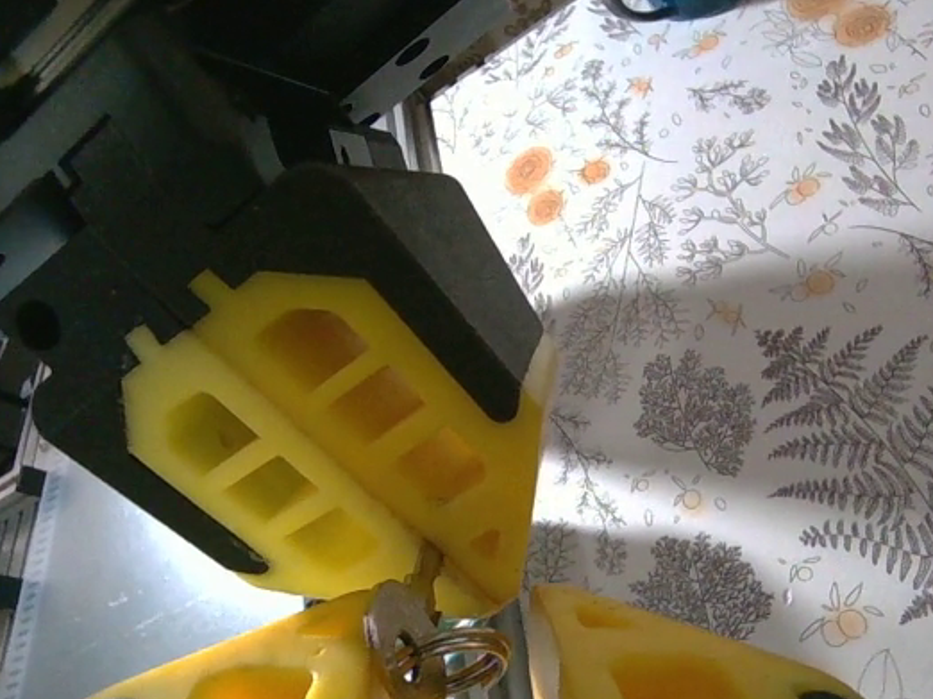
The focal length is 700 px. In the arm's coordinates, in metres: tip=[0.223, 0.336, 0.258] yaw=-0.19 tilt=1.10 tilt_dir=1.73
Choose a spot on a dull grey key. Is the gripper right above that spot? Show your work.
Dull grey key: pixel (397, 615)
Spot straight below the gripper: (462, 619)
Error right in the image ~ -0.001 m
Error up in the image ~ -0.001 m
Image right, in the arm's axes = (cos(yaw), sin(yaw)) = (cos(-0.19), sin(-0.19)) = (0.982, -0.189)
Image up, in the arm's axes = (-sin(yaw), cos(yaw)) = (0.189, 0.982)
Move = error right * image right + error up * image up = -0.001 * (0.982, -0.189) + (-0.001) * (0.189, 0.982) = (-0.001, -0.001) m
Target = tip + move = (0.223, 0.336) + (-0.001, -0.001) = (0.222, 0.335) m
Length of the move = sqrt((-0.001)**2 + (-0.001)**2) = 0.001 m
Lined up (within 0.02 m)? 0.001 < 0.02, so yes
